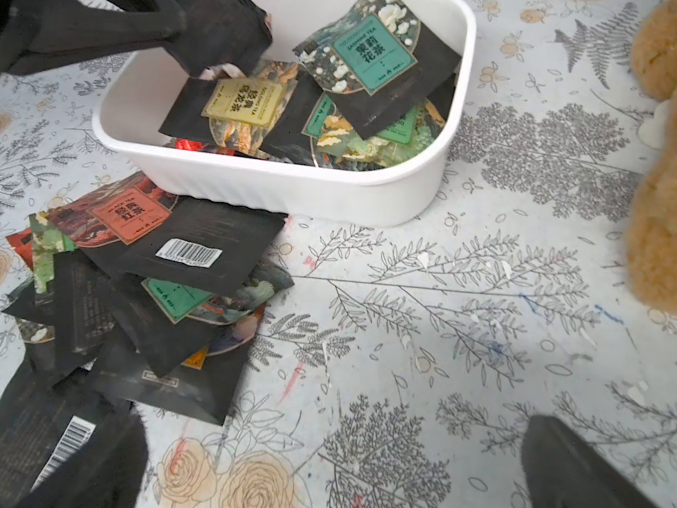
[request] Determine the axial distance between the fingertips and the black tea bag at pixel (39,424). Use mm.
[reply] About 96 mm, forward only.
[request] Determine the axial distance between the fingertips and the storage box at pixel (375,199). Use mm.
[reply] About 145 mm, forward only.
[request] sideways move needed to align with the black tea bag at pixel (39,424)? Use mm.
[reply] For the black tea bag at pixel (39,424): 167 mm to the left.
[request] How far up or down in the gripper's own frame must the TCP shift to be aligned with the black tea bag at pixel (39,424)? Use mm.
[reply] In the end effector's frame, the vertical correction needed to align with the black tea bag at pixel (39,424) is 125 mm down.
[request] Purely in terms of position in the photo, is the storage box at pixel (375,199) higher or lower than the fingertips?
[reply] In the photo, the storage box at pixel (375,199) appears higher than the fingertips.
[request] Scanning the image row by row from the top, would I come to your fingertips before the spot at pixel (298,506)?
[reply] Yes.
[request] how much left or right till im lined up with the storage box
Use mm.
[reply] It's 21 mm to the right.
